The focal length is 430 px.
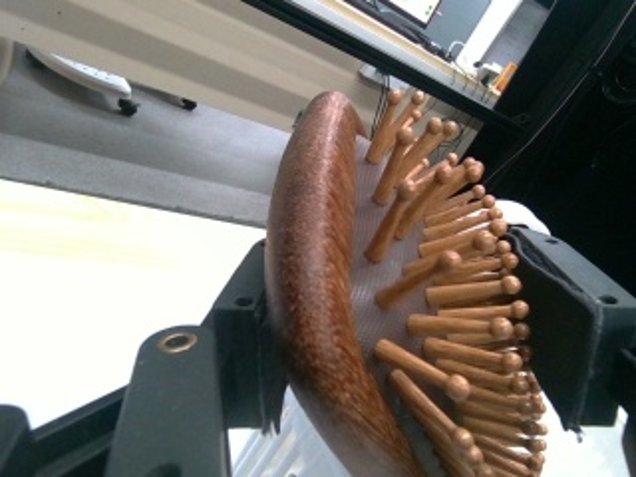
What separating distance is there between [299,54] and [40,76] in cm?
98.5

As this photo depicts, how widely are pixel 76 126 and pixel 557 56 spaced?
1.496 meters

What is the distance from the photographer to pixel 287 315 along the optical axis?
64 millimetres

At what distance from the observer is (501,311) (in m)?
0.084

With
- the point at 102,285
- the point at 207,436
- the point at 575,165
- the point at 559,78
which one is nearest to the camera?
the point at 207,436

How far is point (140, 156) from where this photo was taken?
1.506 meters

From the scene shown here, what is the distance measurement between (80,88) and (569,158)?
5.685ft

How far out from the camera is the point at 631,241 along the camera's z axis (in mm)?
1140

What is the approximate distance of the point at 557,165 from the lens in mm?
1299

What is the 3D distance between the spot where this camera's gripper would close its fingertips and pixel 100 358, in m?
0.167

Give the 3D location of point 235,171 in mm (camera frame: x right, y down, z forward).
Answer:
(-315, -259, 1714)

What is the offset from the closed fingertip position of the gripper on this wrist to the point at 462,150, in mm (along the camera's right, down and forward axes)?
(526, -343, 1474)

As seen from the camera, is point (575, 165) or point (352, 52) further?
point (575, 165)

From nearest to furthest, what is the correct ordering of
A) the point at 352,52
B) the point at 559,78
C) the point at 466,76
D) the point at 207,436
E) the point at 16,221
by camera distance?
1. the point at 207,436
2. the point at 16,221
3. the point at 352,52
4. the point at 559,78
5. the point at 466,76

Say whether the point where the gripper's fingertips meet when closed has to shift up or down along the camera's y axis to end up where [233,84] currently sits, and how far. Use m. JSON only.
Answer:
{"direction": "up", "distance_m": 0.454}

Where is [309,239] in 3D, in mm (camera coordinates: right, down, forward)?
(-1, 0, 65)

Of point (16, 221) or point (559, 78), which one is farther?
point (559, 78)

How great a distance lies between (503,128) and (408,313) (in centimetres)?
131.3

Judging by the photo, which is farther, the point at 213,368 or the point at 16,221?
the point at 16,221

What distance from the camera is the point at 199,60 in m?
1.207

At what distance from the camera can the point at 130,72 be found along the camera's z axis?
1.189m

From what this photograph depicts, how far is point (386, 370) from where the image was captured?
0.253 ft

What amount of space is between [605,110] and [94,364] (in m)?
1.456

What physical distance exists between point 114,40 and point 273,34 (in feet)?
1.306

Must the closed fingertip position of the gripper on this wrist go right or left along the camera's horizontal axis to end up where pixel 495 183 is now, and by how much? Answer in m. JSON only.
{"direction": "right", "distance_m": 0.537}

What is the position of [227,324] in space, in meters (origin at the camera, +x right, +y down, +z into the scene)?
(-0.015, 0.014, 0.074)

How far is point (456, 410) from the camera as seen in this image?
0.255ft
